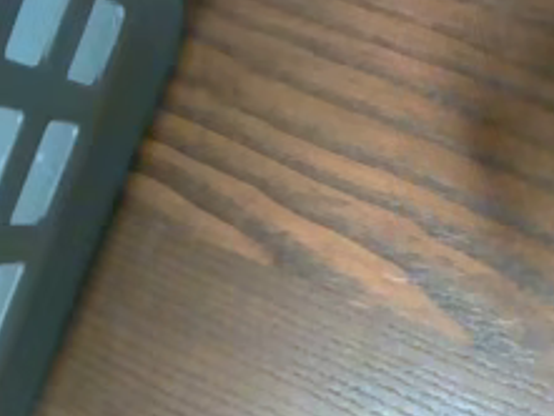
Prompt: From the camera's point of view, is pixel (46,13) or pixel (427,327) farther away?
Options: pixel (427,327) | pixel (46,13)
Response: pixel (427,327)

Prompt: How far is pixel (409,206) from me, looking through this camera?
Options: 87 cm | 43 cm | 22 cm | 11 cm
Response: 22 cm

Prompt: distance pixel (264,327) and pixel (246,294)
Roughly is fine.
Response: 1 cm

